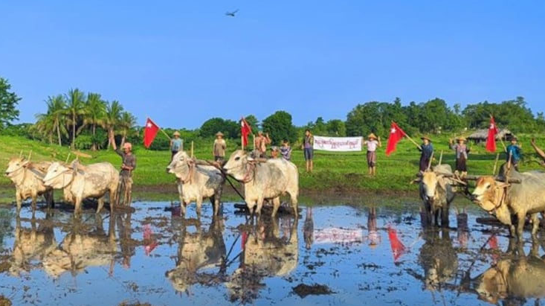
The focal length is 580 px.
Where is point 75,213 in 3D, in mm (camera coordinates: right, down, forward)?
(-5369, 1641, 15874)

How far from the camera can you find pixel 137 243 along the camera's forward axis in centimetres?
1273

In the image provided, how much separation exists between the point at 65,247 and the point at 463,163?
14.7 meters

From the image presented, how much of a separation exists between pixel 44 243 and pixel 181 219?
438cm

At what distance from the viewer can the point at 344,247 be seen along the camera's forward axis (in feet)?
42.6

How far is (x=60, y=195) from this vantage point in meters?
22.8

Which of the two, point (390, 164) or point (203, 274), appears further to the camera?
point (390, 164)

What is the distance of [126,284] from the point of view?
9.37 m

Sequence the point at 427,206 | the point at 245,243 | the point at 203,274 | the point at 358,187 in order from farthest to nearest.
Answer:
the point at 358,187, the point at 427,206, the point at 245,243, the point at 203,274

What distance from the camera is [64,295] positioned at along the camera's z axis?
871cm

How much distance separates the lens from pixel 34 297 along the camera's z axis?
336 inches

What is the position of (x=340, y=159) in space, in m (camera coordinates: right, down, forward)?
(4.24, 0.42, 36.22)

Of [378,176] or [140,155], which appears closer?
[378,176]

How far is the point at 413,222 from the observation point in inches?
664

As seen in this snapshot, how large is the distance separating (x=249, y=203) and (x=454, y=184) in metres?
5.45

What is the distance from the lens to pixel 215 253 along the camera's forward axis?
11871mm

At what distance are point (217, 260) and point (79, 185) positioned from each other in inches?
258

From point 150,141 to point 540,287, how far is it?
1371 centimetres

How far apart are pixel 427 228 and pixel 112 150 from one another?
46.1m

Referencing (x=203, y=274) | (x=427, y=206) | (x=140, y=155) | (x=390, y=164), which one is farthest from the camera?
(x=140, y=155)

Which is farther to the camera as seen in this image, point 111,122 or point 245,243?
point 111,122

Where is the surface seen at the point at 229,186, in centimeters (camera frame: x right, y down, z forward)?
(-195, 152, 2628)

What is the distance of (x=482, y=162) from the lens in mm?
32567
